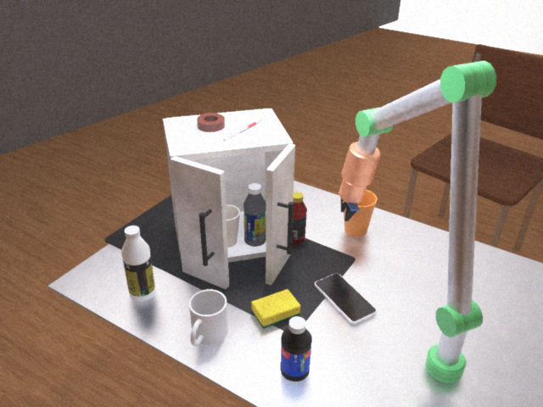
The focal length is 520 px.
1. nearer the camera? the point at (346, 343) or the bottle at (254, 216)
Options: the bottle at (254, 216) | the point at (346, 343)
the point at (346, 343)
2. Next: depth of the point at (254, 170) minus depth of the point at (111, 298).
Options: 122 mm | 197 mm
197 mm
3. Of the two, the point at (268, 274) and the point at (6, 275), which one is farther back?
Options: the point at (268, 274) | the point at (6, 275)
the point at (6, 275)
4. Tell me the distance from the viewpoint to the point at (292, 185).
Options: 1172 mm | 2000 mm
1172 mm
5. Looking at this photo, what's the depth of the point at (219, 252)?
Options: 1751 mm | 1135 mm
1135 mm
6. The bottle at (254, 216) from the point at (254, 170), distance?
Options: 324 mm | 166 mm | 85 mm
166 mm
